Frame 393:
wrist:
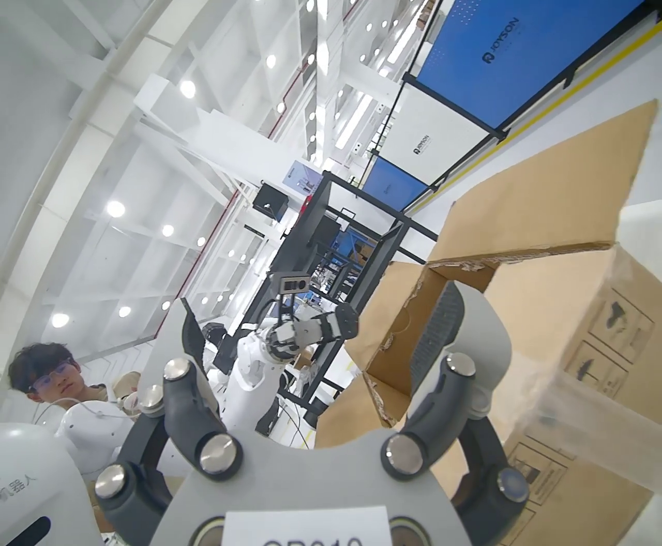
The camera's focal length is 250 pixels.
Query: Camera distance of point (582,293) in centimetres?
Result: It's about 15.4 cm away.
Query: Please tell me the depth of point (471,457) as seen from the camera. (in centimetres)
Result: Roughly 7.6 cm from the viewpoint.
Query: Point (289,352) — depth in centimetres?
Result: Looks like 43.2 cm.
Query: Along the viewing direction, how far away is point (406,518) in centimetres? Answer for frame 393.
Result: It's 4.9 cm away.
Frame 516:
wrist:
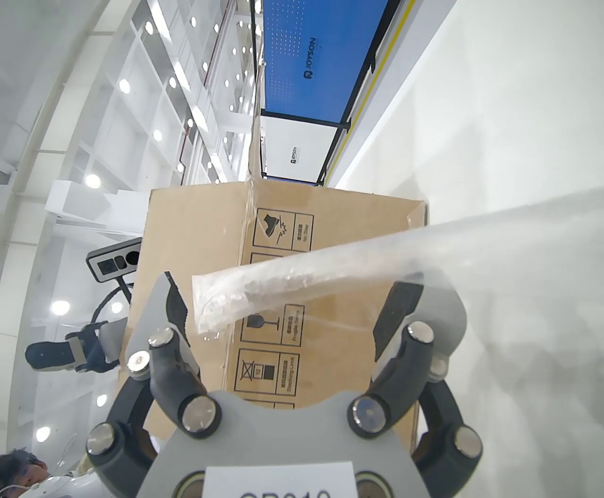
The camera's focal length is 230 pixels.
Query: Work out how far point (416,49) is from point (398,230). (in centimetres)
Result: I'd say 188.6 cm.
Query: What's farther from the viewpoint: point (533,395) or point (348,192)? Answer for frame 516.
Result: Point (348,192) sits farther back.
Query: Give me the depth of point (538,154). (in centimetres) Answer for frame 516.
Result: 11.4 cm or so.
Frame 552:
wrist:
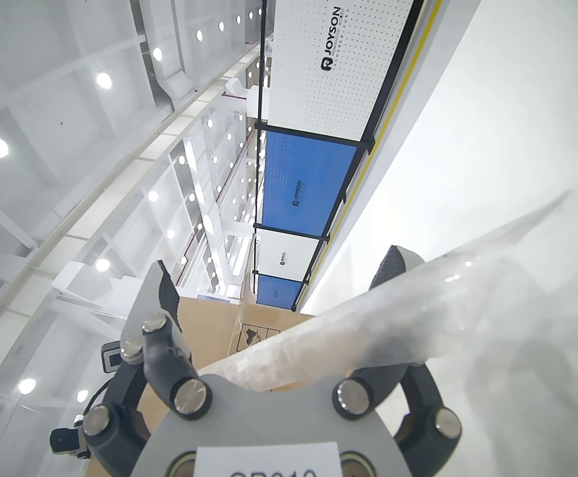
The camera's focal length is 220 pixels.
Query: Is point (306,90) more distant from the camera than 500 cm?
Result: No.
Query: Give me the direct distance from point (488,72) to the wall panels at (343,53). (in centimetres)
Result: It's about 209.2 cm.
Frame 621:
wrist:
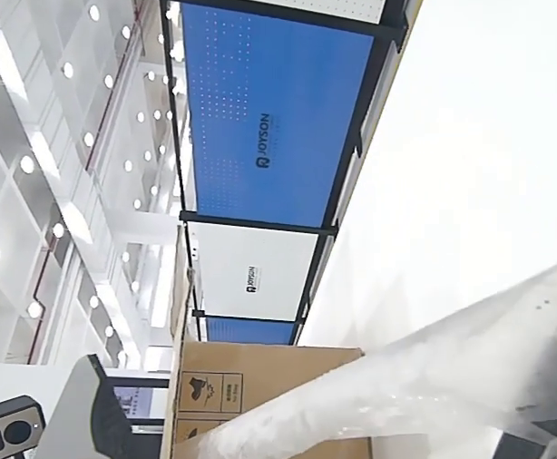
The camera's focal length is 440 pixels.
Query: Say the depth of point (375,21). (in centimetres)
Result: I'd say 235.1 cm.
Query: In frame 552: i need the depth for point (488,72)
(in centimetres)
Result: The depth is 13.4 cm.
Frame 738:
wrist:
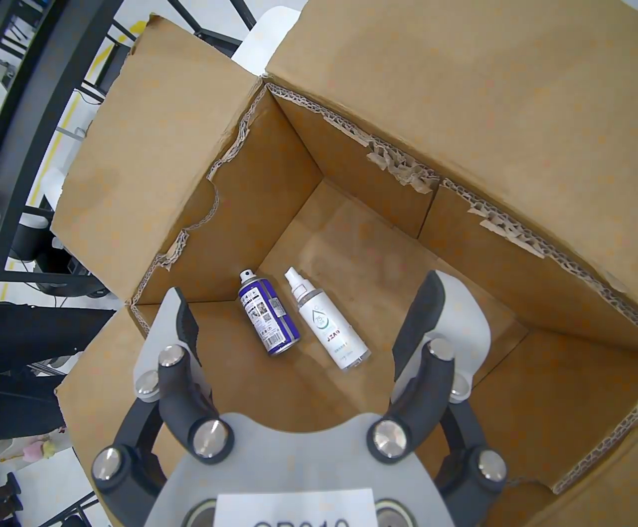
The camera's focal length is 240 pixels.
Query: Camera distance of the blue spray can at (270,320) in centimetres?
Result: Depth: 28.6 cm.
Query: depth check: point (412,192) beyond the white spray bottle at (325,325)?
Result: No.
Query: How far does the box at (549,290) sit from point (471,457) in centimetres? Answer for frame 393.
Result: Around 17.1 cm.
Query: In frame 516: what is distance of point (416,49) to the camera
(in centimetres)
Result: Around 138.7 cm.
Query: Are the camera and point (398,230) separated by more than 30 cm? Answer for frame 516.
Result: No.
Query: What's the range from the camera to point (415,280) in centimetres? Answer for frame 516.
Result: Its depth is about 8.7 cm.
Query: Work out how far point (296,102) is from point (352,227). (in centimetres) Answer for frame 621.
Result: Around 191.4 cm, point to point.
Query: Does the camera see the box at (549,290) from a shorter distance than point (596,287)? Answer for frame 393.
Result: No.
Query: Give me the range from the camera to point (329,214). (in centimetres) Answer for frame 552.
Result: I'd say 253.2 cm.
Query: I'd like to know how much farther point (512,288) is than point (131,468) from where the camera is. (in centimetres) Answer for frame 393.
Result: About 16.2 cm.
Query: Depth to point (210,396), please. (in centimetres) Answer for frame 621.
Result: Looks like 32.6 cm.
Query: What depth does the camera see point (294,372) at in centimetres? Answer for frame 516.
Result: 18.0 cm.
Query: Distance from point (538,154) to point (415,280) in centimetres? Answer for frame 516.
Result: Looks like 11.2 cm.
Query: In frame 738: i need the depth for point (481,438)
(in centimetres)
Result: 6.8 cm from the camera.
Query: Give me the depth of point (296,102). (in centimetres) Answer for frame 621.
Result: 230.7 cm or so.
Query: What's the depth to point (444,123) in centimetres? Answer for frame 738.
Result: It's 12.7 cm away.
